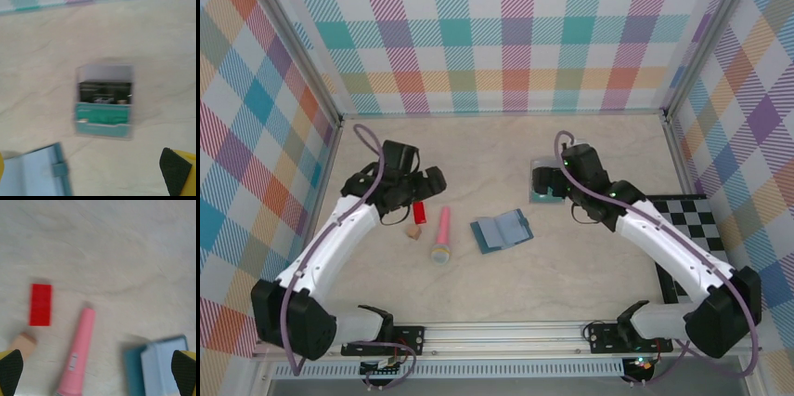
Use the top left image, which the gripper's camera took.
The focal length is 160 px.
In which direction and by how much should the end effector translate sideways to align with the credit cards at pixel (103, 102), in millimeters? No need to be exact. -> right by 38
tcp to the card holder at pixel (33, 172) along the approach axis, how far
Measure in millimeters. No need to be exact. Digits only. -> 135
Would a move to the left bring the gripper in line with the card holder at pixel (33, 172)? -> Yes
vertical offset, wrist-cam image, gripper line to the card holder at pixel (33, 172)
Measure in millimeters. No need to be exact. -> down by 178
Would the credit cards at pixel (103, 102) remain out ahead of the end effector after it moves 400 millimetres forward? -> No
